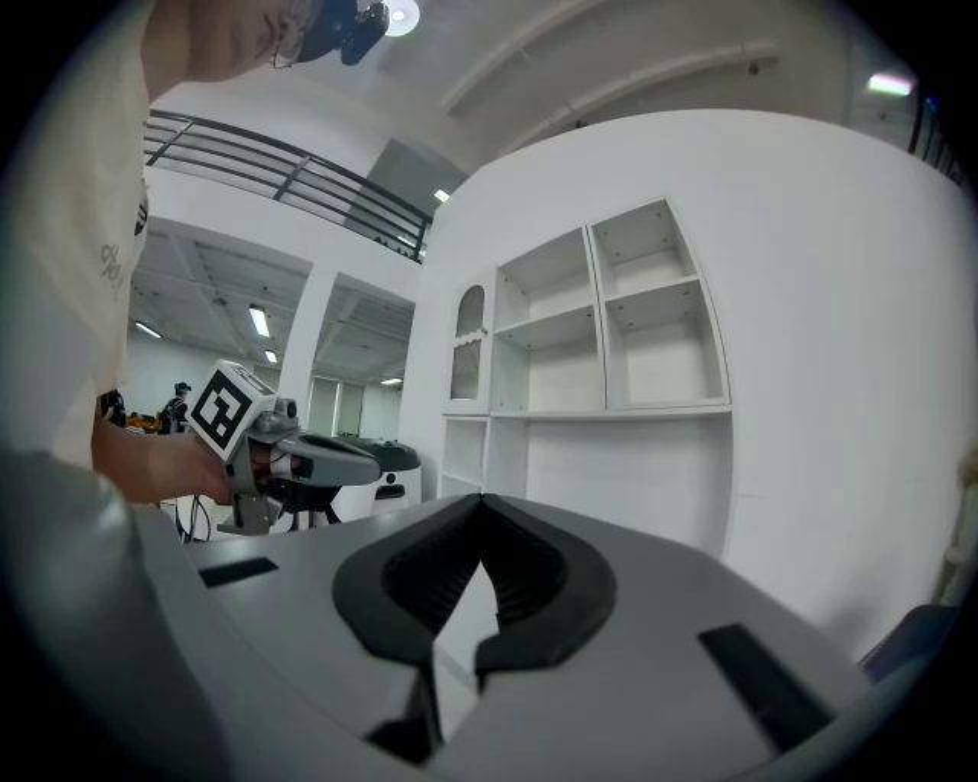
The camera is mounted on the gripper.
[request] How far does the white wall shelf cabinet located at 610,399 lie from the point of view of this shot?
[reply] The white wall shelf cabinet located at 610,399 has a depth from the camera of 21.8 inches.
